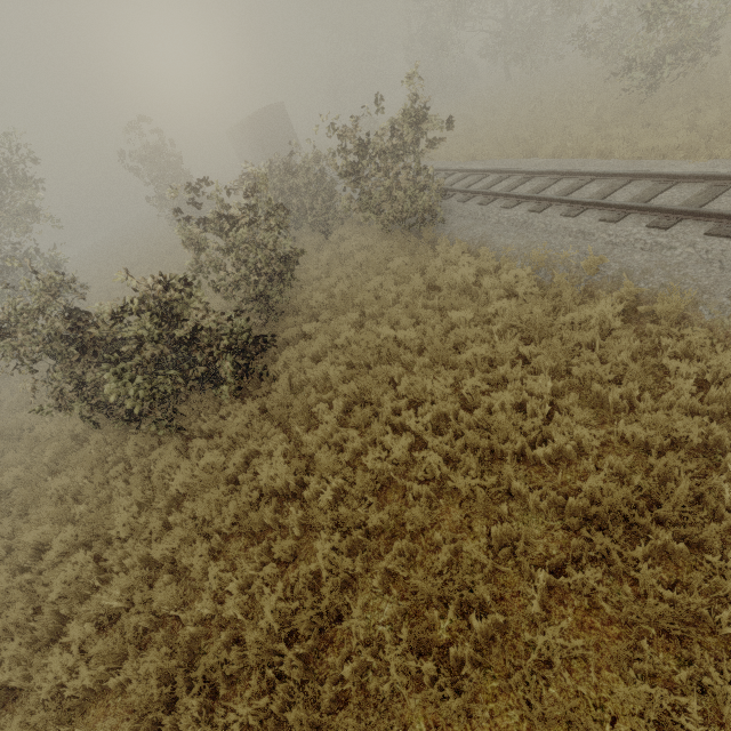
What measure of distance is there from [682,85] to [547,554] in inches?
739

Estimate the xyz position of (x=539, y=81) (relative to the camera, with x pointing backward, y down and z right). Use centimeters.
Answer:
(-2480, -1926, 1182)

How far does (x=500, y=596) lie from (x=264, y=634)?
2.88m

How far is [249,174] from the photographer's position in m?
14.5

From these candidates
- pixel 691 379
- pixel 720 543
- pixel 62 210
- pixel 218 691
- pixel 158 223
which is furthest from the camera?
pixel 62 210

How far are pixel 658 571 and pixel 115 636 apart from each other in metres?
6.87

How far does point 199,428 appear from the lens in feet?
28.6

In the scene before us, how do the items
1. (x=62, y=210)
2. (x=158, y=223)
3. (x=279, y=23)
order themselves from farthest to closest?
(x=62, y=210) → (x=279, y=23) → (x=158, y=223)

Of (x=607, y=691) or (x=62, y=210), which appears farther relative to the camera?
(x=62, y=210)

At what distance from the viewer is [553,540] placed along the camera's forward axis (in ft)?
14.9

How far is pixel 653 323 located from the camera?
6.32 meters

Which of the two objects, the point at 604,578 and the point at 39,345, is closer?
the point at 604,578

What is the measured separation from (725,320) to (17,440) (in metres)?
18.2

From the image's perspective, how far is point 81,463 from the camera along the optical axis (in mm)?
8719

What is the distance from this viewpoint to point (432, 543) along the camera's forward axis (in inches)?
198

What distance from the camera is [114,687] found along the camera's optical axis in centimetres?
486

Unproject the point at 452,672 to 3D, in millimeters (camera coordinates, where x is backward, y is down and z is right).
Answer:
(-3941, 3307, 942)

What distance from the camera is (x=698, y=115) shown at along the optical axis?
446 inches

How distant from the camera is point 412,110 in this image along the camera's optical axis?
10406mm

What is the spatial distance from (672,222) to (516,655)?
8.16m

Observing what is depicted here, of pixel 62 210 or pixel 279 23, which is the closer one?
pixel 279 23

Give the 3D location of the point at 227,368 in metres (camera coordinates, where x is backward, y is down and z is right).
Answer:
(-7.77, 0.06, -2.93)

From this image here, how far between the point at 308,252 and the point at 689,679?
14795 mm
